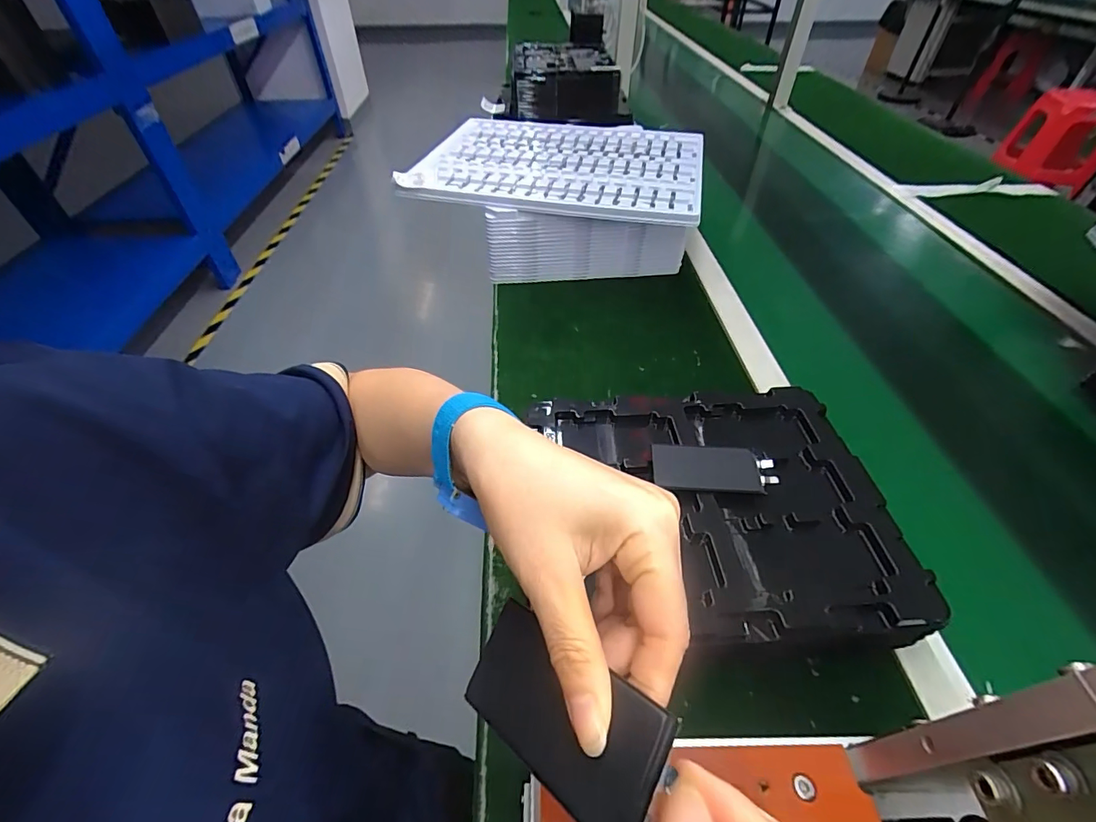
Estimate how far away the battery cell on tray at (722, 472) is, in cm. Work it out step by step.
Edge pixels: (652, 472), (777, 477)
True size ≈ 10.2 cm
Apparent size = √((777 − 652)² + (477 − 472)²) = 125 px
Focal length ≈ 470 px
Distance = focal length × true size ÷ apparent size = 470 × 10.2 ÷ 125 = 38.4 cm
